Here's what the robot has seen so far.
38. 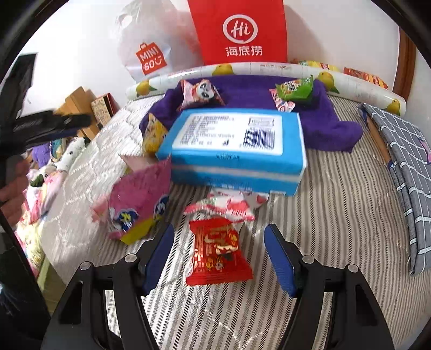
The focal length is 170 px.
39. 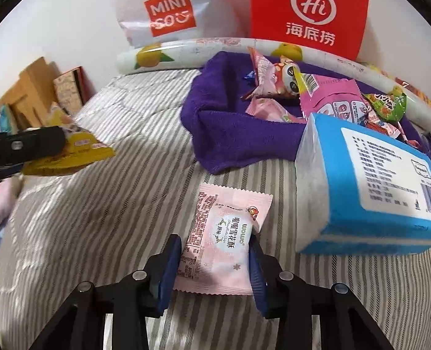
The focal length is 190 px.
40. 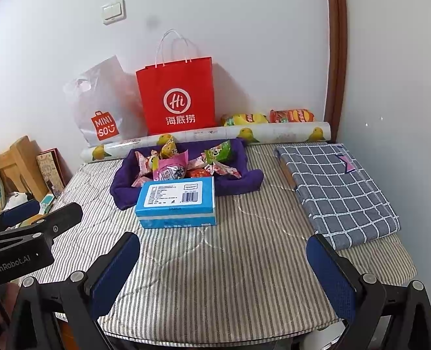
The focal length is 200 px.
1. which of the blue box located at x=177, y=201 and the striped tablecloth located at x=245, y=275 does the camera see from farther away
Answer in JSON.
{"estimate": "blue box"}
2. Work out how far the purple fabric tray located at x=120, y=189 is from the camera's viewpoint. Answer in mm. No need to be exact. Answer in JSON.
{"estimate_mm": 444}
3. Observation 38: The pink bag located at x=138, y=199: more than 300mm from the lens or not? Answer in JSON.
{"estimate": false}
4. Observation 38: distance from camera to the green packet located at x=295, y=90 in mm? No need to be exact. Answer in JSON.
{"estimate_mm": 235}
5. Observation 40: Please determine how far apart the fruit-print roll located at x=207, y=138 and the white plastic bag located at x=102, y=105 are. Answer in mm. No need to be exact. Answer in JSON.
{"estimate_mm": 354}
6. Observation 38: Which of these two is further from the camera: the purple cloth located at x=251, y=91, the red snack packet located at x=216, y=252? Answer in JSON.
{"estimate": "purple cloth"}
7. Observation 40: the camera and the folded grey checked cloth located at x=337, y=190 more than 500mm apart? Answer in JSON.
{"estimate": false}
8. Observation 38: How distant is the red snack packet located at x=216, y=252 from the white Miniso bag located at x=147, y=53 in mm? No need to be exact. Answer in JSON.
{"estimate_mm": 515}
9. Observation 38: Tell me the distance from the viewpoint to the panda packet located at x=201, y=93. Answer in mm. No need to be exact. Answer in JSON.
{"estimate_mm": 278}
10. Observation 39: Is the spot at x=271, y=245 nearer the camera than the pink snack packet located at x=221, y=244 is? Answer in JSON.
{"estimate": false}
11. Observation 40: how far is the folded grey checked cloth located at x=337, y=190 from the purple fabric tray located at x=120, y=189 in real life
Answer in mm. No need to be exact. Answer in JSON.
{"estimate_mm": 508}
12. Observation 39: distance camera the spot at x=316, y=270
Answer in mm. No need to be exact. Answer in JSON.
{"estimate_mm": 108}
